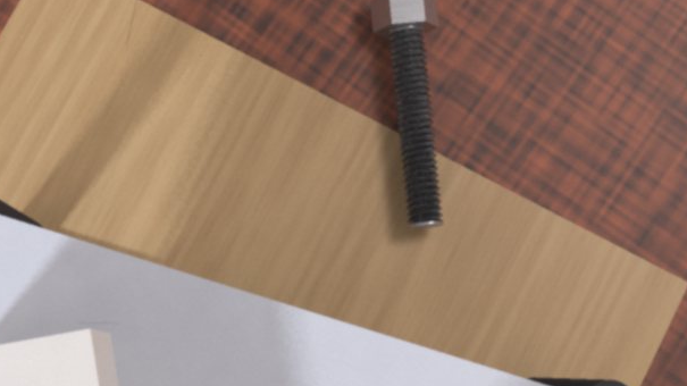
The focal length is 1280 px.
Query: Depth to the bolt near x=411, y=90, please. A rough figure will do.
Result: 0.69 metres.
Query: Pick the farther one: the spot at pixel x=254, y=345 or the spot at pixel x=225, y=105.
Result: The spot at pixel x=225, y=105.
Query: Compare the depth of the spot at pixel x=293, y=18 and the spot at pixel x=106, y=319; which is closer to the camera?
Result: The spot at pixel x=106, y=319.
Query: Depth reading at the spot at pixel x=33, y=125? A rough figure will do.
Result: 0.70 metres.
